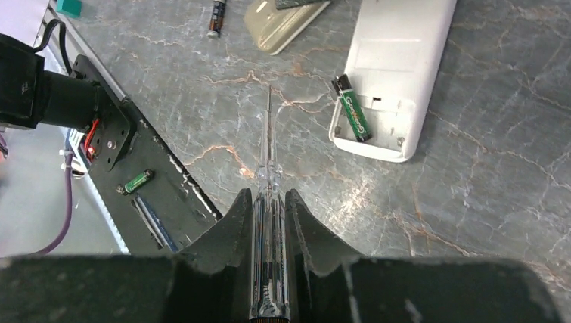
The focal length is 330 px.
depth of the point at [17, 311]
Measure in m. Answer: That's 0.030 m.
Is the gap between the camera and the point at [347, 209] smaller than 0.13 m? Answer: Nope
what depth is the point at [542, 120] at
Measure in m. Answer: 0.166 m or so.
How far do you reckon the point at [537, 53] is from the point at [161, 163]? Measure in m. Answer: They're about 0.310 m apart.
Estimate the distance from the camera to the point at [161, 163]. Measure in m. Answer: Estimated at 0.334 m.
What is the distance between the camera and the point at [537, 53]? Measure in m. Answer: Close to 0.169 m.
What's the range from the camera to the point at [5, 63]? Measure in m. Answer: Roughly 0.306 m from the viewpoint.
